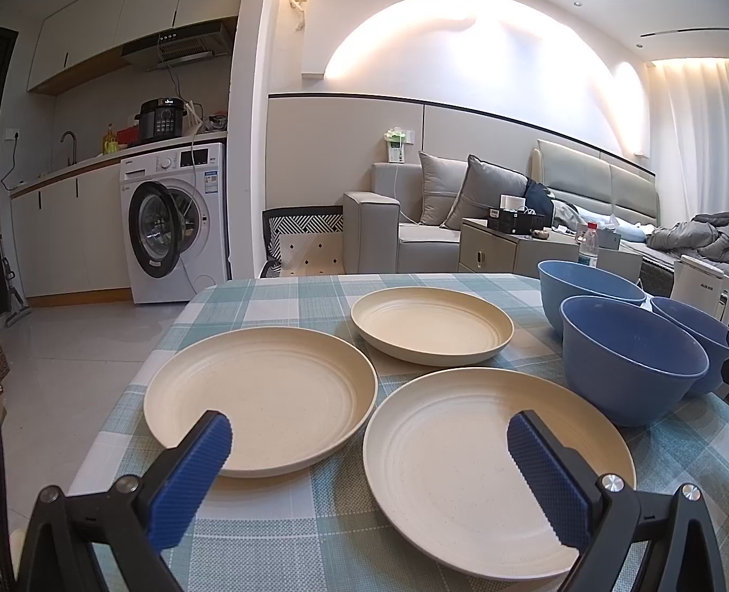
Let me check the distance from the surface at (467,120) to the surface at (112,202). Roughly 7.7 feet
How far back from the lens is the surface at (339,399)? Roughly 0.9 feet
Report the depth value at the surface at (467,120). Roughly 6.7 feet
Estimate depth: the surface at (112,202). Roughly 4.6 feet
